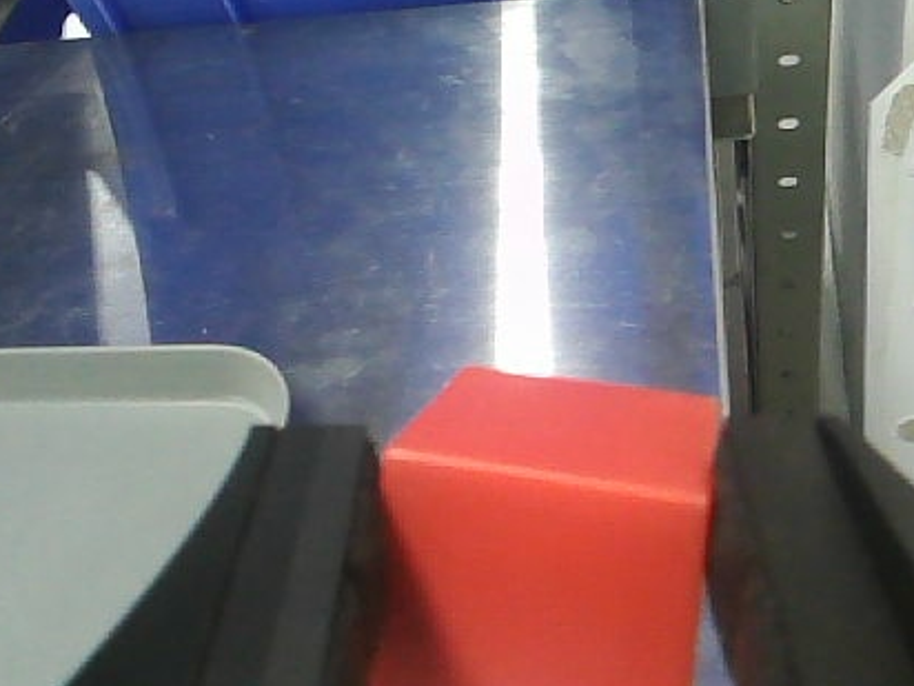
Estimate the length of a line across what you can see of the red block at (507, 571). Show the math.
True size ≈ 3.0 cm
Endpoints: (392, 560), (701, 591)
Size in pixels = √((701 - 392)² + (591 - 560)²) = 311 px
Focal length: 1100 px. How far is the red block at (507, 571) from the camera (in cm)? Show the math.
Depth = focal length · true size / size in pixels = 1100 · 3.0 / 311 = 10.6 cm
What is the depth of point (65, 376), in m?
0.355
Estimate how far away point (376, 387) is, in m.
0.351
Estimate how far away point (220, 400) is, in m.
0.348
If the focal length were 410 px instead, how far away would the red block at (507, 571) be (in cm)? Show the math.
Depth = focal length · true size / size in pixels = 410 · 3.0 / 311 = 4.0 cm
